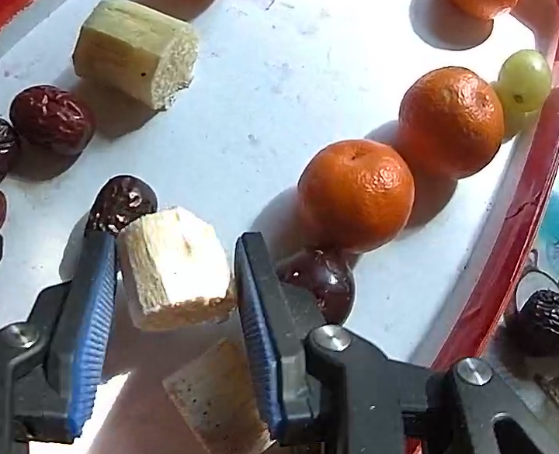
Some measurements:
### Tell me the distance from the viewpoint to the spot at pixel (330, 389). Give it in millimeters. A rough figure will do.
81

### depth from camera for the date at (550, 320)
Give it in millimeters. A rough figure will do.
138

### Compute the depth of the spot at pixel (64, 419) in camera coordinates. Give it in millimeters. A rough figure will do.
66

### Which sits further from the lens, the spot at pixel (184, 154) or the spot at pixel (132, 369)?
spot at pixel (184, 154)

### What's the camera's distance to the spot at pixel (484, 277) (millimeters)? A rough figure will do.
139

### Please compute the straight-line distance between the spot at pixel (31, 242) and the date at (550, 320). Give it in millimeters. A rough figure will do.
172

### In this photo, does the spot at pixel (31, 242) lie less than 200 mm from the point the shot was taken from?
yes

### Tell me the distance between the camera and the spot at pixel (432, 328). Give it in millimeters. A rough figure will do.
145

